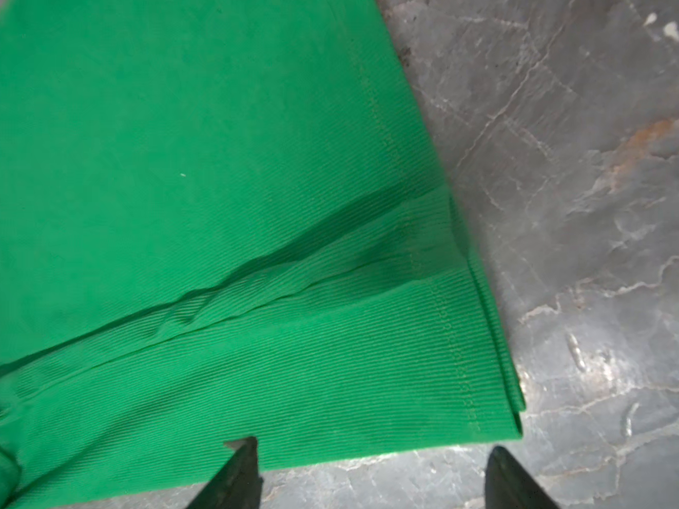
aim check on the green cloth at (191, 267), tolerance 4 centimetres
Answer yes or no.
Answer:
no
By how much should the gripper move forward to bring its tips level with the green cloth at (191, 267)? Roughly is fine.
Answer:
10 centimetres
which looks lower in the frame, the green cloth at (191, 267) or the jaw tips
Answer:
the jaw tips
